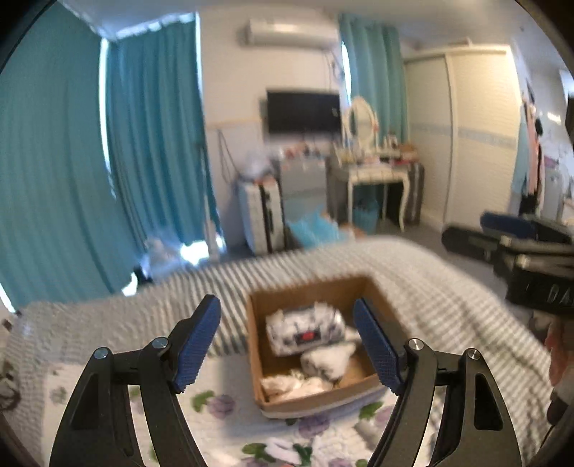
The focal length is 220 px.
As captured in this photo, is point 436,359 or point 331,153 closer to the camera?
point 436,359

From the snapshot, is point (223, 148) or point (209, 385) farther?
point (223, 148)

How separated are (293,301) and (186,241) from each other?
1936mm

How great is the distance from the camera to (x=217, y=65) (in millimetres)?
1457

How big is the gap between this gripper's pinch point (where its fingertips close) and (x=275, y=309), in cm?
25.6

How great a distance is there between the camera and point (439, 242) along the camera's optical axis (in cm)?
186.2

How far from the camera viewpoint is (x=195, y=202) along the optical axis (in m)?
1.956

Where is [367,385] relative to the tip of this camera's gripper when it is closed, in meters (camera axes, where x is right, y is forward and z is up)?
(0.108, 0.097, -0.150)

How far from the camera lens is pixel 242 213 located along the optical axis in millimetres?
1925

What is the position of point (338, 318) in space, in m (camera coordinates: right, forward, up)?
(0.085, 0.327, -0.119)

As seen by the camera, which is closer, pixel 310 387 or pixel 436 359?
pixel 436 359

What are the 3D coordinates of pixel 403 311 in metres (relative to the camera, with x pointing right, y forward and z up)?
(0.241, 0.389, -0.141)

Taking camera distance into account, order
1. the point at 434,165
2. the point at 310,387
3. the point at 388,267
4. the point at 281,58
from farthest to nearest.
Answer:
the point at 434,165 > the point at 281,58 > the point at 388,267 > the point at 310,387

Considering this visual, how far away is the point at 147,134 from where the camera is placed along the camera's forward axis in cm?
155.1

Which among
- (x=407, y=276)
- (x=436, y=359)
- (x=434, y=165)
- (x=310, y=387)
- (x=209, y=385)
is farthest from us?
(x=434, y=165)

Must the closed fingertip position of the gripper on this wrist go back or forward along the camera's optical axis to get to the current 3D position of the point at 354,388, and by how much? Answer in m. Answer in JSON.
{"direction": "forward", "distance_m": 0.088}

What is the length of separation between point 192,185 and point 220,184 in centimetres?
27.1

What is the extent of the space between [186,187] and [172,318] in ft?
5.753

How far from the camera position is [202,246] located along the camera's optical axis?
209.3cm

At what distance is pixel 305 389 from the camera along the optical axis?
0.252 meters

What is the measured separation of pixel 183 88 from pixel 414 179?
8.022 ft

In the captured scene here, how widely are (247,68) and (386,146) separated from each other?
5.324 ft

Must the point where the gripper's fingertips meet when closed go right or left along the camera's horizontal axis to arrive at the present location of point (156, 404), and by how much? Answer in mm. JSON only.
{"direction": "left", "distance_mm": 40}

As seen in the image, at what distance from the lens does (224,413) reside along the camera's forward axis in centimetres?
25.8

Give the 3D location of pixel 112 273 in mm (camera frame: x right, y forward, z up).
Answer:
(-1322, 1309, -241)

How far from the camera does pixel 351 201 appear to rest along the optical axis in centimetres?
189.8

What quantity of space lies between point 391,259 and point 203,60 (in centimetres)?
214.3
